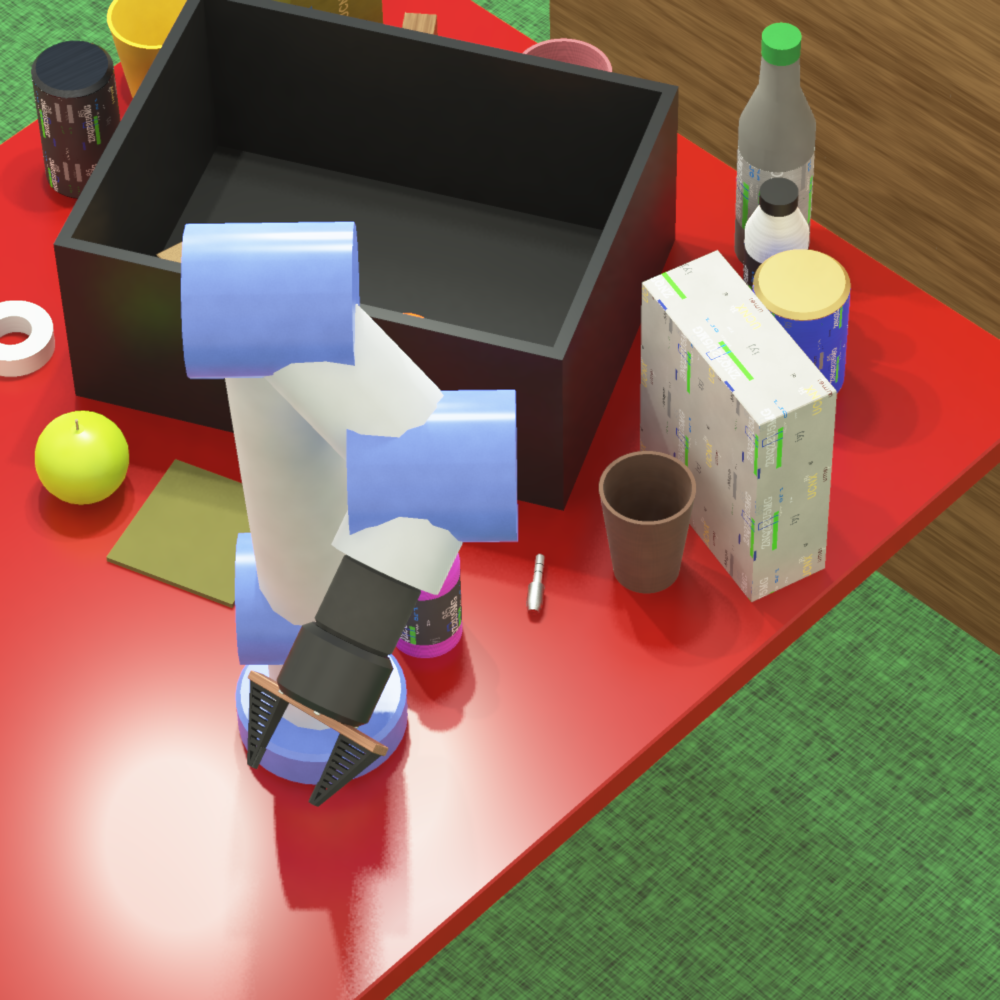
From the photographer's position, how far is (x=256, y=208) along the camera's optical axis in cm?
327.9

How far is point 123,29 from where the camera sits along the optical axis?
3.343m

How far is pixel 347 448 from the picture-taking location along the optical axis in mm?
2443

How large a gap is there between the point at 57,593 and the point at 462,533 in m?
0.642

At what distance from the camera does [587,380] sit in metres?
3.043

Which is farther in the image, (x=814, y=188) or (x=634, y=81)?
(x=814, y=188)

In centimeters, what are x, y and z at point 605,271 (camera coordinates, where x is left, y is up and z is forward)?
(-7.9, 17.1, 301.6)

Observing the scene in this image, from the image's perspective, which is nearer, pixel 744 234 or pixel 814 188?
pixel 744 234

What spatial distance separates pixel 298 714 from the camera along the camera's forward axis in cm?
288.5

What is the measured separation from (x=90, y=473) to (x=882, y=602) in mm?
1210

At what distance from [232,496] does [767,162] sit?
48.9 cm

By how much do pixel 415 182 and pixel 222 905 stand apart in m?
0.714

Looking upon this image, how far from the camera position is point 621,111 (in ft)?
10.330

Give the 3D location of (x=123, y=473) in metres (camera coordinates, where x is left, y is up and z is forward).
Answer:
(0.286, 0.020, 3.061)

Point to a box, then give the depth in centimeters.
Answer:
(738, 422), 288.9 centimeters

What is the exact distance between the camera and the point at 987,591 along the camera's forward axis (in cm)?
392.7

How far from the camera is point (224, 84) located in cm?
327.0

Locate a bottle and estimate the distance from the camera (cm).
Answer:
(775,130), 311.1 cm

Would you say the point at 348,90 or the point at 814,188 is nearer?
the point at 348,90
